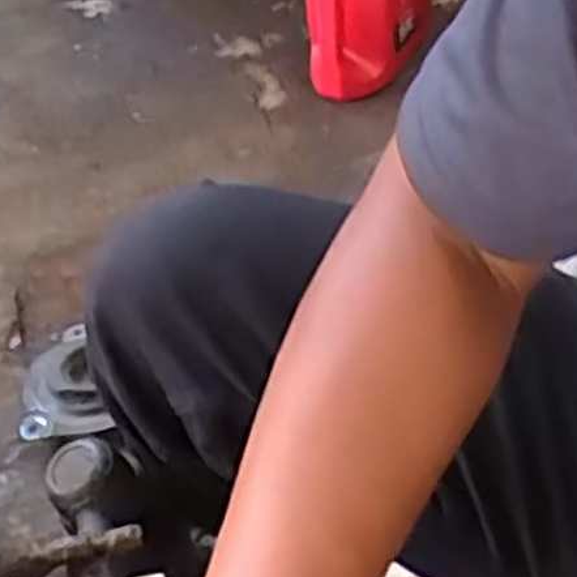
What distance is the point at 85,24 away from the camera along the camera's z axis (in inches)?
54.33

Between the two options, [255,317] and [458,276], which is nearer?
[458,276]

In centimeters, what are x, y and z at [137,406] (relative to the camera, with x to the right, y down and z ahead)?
(-7.2, 5.6, 48.1)

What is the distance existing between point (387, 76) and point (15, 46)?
1.627ft

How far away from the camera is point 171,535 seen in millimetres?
517

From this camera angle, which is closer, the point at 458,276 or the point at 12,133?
the point at 458,276

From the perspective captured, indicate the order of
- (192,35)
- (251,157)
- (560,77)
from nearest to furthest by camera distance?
(560,77)
(251,157)
(192,35)

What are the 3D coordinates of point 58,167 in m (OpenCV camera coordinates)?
(-0.263, -0.138, 1.158)

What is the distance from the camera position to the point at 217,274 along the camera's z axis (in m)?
0.465

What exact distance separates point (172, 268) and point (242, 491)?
0.141m

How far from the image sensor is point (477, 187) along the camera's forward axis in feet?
1.115

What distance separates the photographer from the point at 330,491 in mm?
326

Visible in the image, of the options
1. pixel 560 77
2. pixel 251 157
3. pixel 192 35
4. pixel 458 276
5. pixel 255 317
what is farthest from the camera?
pixel 192 35

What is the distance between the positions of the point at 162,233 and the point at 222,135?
73.9 cm

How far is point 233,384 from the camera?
45.2 centimetres

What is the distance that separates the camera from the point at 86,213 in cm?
111.2

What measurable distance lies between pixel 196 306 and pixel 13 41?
3.234 feet

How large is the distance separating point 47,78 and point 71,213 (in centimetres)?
23.7

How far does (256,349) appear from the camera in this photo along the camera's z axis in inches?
18.03

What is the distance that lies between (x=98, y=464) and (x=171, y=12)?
3.031ft

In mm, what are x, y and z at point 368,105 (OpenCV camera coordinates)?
(95, -217, 1177)

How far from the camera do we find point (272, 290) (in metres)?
0.465

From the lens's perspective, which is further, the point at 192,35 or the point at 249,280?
the point at 192,35
